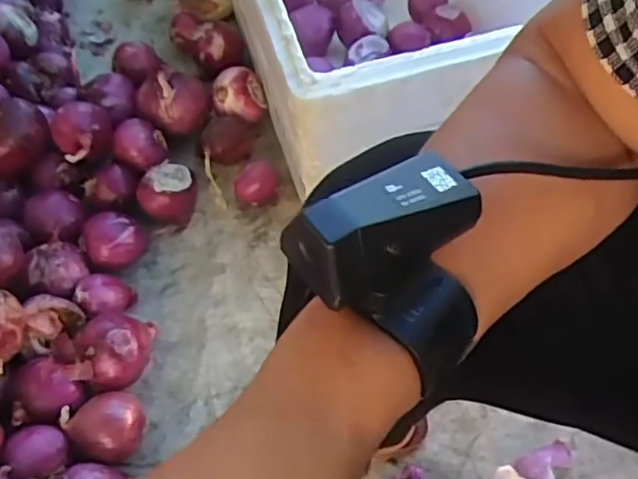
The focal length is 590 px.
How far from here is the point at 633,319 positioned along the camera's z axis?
1.151 ft

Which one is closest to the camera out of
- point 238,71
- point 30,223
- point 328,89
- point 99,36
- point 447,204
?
point 447,204

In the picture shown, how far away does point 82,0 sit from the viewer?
3.632 ft

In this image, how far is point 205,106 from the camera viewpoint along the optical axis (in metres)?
0.940

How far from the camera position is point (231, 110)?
0.928m

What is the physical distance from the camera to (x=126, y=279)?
82.5 cm

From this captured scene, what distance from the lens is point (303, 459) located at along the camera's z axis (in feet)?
0.625

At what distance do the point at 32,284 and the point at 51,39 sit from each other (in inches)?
19.21

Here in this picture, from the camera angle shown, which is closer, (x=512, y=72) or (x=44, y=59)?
(x=512, y=72)

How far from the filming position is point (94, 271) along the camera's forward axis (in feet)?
2.648

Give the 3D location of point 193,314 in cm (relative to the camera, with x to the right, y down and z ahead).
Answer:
(-17.3, 10.3, 81.1)

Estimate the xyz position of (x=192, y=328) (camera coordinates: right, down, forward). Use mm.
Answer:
(-172, 120, 798)

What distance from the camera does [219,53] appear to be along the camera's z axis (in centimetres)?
98.5

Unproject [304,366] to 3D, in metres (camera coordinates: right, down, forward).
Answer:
(-0.005, 0.045, 0.209)

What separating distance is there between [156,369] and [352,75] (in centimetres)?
45.1

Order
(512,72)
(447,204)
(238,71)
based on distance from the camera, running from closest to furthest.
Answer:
(447,204) < (512,72) < (238,71)

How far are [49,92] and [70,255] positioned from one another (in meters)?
0.307

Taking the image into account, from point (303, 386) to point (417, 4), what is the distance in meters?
1.022

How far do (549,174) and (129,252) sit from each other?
67.0 cm

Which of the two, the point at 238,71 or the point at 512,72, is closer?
the point at 512,72

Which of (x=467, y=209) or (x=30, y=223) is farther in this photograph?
(x=30, y=223)

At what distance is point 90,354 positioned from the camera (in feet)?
2.264

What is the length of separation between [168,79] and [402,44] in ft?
1.332
